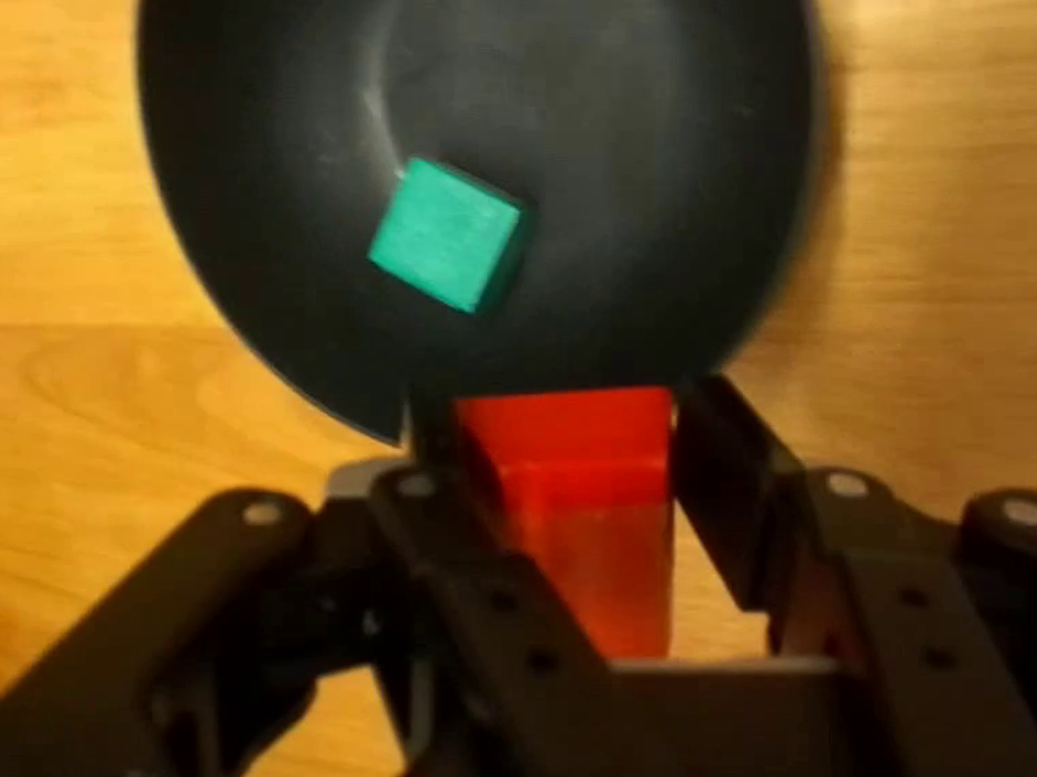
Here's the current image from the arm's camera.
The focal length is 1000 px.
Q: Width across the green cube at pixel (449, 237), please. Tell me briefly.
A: Approximately 1.6in.
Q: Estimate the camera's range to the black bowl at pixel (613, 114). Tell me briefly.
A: 10.7in or so.
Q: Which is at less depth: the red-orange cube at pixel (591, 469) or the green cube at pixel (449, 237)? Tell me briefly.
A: The red-orange cube.
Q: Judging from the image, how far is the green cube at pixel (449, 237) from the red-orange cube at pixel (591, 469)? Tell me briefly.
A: About 5.9in, straight-line.
